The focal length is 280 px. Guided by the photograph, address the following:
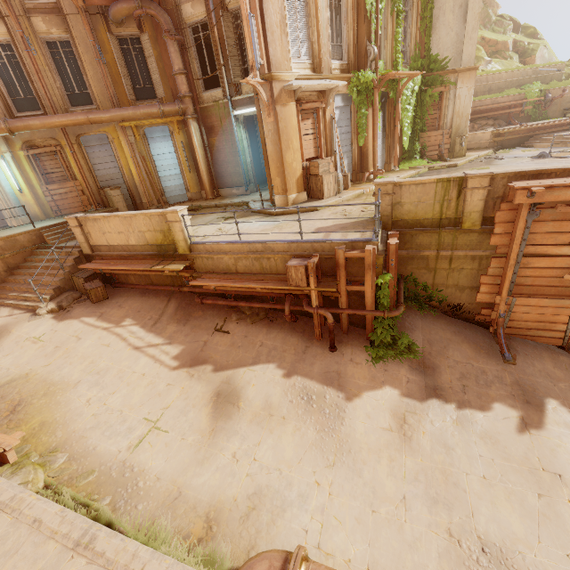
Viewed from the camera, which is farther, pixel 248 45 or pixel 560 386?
pixel 248 45

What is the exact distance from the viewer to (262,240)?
342 inches

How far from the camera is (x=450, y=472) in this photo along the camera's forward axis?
5.73 meters

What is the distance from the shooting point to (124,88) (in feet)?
45.5

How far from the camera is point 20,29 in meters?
11.7

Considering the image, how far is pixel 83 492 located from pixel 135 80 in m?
17.1

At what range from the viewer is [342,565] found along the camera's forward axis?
15.2 ft

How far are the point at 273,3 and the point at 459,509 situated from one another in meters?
14.4

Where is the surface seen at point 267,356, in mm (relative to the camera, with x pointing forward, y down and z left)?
(8406, 2115, 512)

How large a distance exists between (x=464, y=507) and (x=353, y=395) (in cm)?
284

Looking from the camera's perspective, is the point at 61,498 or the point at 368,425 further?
the point at 368,425

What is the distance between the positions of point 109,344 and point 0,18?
47.6ft

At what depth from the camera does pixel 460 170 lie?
14492 millimetres

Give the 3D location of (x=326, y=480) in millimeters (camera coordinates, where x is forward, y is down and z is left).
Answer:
(5766, 3955, -838)

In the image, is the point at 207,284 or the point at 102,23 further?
the point at 102,23

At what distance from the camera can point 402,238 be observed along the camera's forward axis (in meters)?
8.93

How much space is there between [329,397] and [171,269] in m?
6.21

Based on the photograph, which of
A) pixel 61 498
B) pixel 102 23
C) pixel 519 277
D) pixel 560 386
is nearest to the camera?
pixel 61 498

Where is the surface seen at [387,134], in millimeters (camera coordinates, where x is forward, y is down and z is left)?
(15602, -8264, -5631)

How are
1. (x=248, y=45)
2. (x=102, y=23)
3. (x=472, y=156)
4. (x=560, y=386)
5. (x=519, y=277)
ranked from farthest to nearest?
(x=472, y=156)
(x=102, y=23)
(x=248, y=45)
(x=519, y=277)
(x=560, y=386)

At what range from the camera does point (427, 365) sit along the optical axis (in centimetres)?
793

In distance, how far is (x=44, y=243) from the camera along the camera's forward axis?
12570 mm

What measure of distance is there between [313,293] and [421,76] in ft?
49.8
